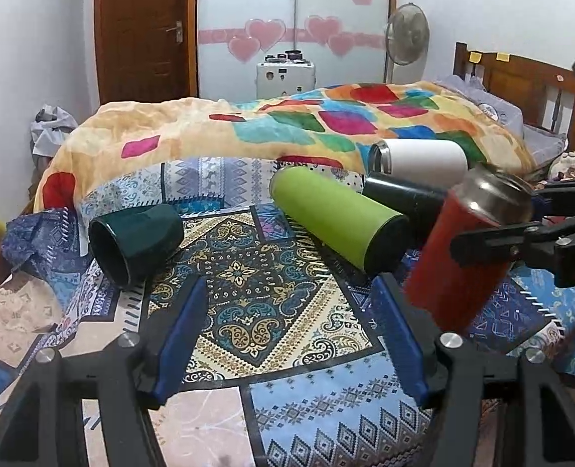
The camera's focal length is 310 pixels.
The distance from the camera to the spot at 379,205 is 27.6 cm.
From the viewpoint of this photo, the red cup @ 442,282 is 16.7 cm away.
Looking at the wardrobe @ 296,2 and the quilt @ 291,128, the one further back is the wardrobe.
